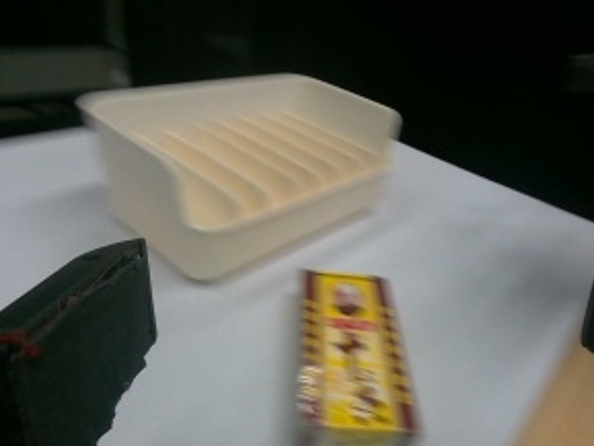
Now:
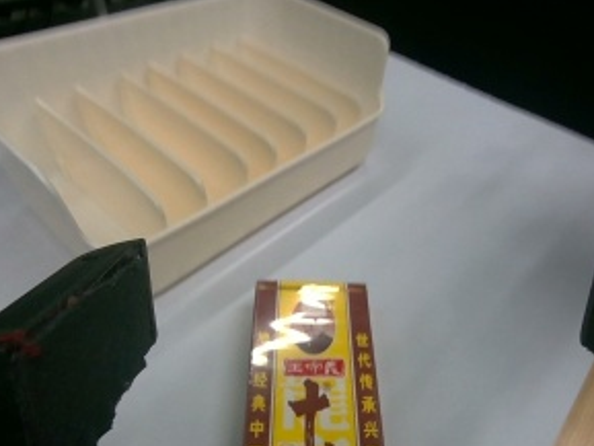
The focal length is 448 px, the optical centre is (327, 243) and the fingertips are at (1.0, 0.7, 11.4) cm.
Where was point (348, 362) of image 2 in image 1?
[378, 323]
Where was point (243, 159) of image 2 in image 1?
[293, 177]
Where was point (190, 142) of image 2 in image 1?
[249, 170]
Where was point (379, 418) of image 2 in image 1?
[406, 360]
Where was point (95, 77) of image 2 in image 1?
[179, 125]
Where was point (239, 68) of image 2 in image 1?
[282, 128]
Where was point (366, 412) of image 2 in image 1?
[396, 354]
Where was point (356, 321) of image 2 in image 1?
[383, 299]
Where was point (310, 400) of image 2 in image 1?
[351, 344]
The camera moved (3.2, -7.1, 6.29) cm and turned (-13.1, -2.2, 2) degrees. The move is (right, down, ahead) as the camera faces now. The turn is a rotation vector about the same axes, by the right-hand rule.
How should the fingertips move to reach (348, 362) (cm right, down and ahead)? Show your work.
Match in image 1: (378, 323)
Lens distortion: small
With the camera's turn undone = (378, 323) rotated by (13.1, 2.2, -2) degrees = (396, 218)
Disparity in y = 218 - 362 = -144 px
Pixels from centre = 218 - 243 = -25 px
Depth = (focal length * move down - pixels from centre * move ahead) / disparity = (448 * (-7.1) - (-25) * 6.29) / (-144) = (-3180.8 - (-157.25)) / (-144) = -3023.55 / (-144) = 21.0 cm
Right of the camera = (x - centre x) * depth / focal length = (348 - 327) * 21.0 / 448 = 1.0 cm
Down from the camera = (y - centre y) * depth / focal length = (362 - 243) * 21.0 / 448 = 5.6 cm
Offset = (right, down, depth) - fingertips = (1.0, 5.6, 21.0) - (1.0, 0.7, 11.4) = (0.0, 4.9, 9.6) cm
Between the fingers? no
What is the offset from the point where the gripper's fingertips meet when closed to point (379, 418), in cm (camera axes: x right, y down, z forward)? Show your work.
Match in image 1: (406, 360)
Lens distortion: small
With the camera's turn undone = (406, 360) rotated by (13.1, 2.2, -2) degrees = (423, 252)
Disparity in y = 252 - 418 = -166 px
Pixels from centre = 252 - 243 = 9 px
Depth = (focal length * move down - pixels from centre * move ahead) / disparity = (448 * (-7.1) - 9 * 6.29) / (-166) = (-3180.8 - 56.61) / (-166) = -3237.41 / (-166) = 19.5 cm
Right of the camera = (x - centre x) * depth / focal length = (379 - 327) * 19.5 / 448 = 2.3 cm
Down from the camera = (y - centre y) * depth / focal length = (418 - 243) * 19.5 / 448 = 7.6 cm
Offset = (right, down, depth) - fingertips = (2.3, 7.6, 19.5) - (1.0, 0.7, 11.4) = (1.3, 6.9, 8.1) cm
Between the fingers? no
